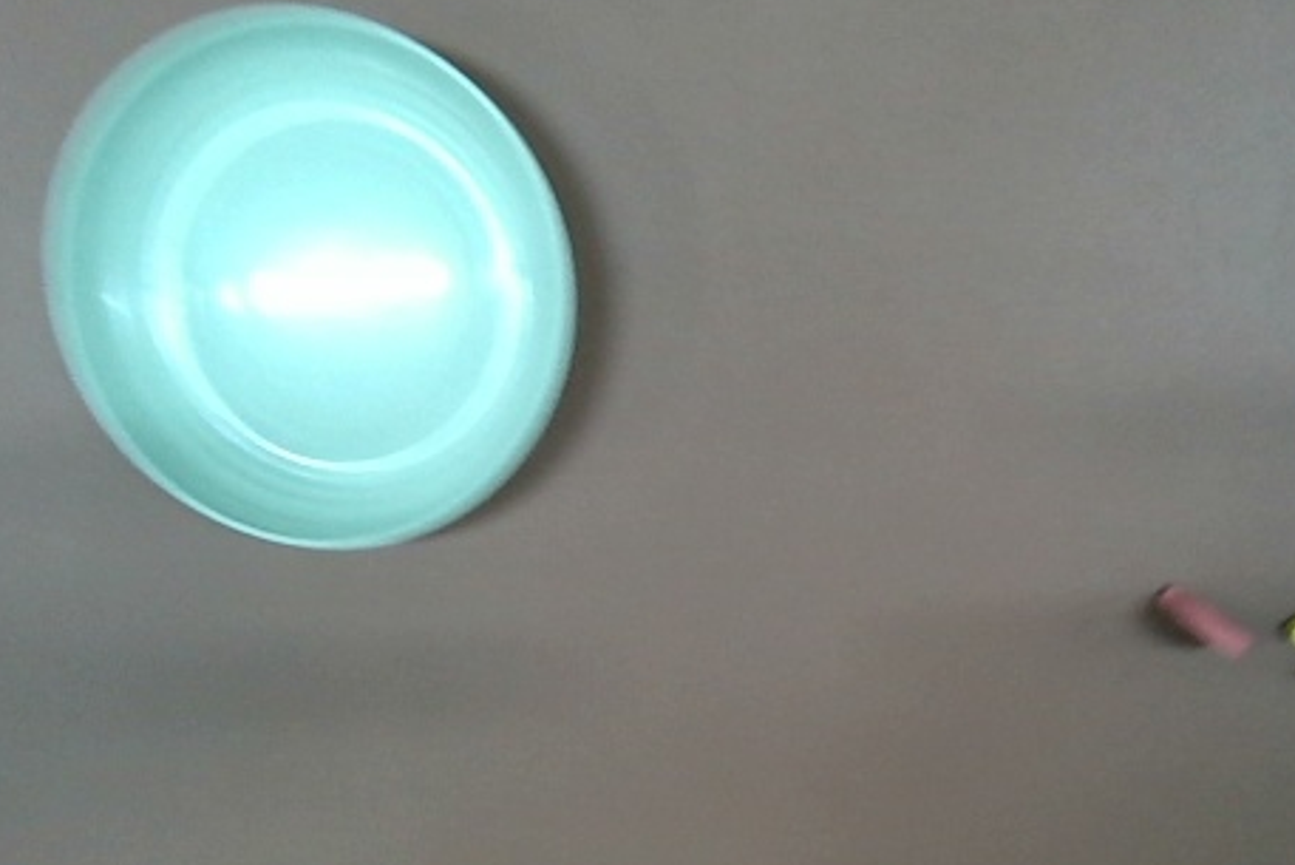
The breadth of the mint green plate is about 20.0 cm.
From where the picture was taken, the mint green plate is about 43.3 cm away.
